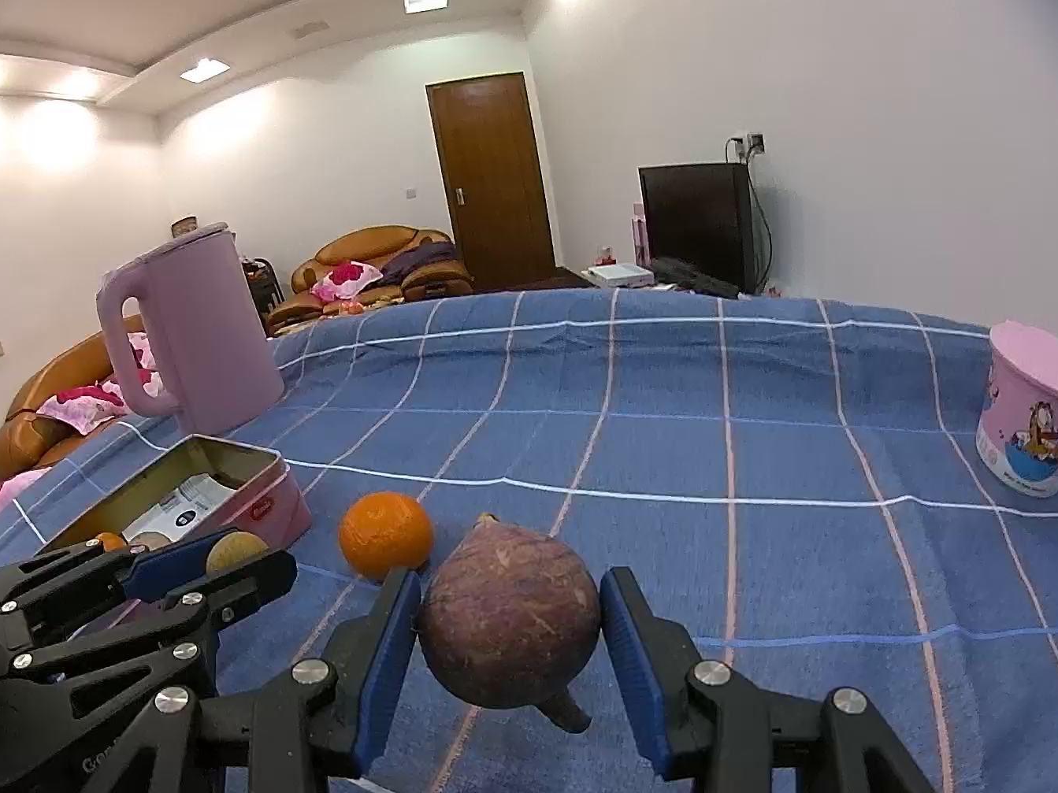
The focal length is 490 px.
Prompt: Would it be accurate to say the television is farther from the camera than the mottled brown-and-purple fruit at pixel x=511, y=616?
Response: yes

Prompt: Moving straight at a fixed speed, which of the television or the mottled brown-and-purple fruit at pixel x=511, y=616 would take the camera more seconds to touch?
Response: the television

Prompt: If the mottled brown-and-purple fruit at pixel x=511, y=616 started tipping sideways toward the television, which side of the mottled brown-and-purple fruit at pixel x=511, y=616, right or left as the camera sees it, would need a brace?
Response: right

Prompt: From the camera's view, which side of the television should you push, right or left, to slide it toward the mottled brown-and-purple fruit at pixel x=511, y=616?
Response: right

